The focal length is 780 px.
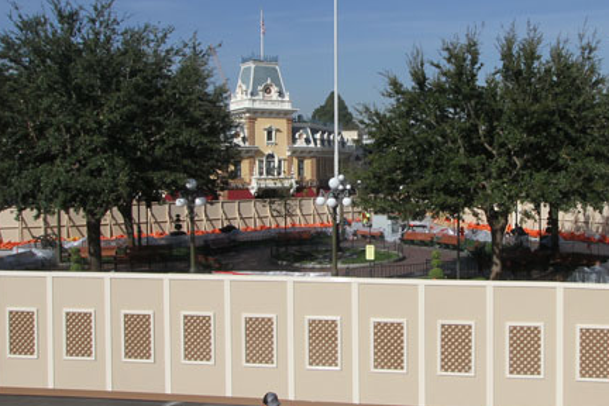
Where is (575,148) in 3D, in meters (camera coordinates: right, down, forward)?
(8.68, -1.73, 23.84)

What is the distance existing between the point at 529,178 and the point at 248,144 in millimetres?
57164

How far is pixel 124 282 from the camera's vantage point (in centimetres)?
1357

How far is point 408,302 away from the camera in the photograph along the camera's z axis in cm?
1211

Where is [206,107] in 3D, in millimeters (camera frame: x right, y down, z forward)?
(-3886, -3926, 32554)

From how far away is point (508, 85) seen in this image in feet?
79.9

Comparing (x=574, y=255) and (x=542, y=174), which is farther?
(x=574, y=255)

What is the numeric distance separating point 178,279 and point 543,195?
1300cm

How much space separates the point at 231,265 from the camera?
1316 inches

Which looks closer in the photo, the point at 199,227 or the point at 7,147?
the point at 7,147

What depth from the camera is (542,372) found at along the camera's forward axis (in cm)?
1153

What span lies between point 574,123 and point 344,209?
90.1 feet

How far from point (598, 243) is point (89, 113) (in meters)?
24.1

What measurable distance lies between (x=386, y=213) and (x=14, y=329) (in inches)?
555

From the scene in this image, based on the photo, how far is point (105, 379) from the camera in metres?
13.7

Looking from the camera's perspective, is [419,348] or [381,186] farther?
[381,186]

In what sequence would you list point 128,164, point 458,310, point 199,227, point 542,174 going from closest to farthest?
point 458,310 < point 542,174 < point 128,164 < point 199,227

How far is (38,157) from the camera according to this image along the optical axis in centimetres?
2772

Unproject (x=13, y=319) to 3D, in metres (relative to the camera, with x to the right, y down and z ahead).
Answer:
(-4.87, 1.96, 14.15)

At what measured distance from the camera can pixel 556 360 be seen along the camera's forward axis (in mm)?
11456

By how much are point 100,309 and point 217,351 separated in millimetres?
2162

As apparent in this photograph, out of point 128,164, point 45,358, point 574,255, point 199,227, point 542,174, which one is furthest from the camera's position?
point 199,227

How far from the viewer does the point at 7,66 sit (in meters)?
29.2
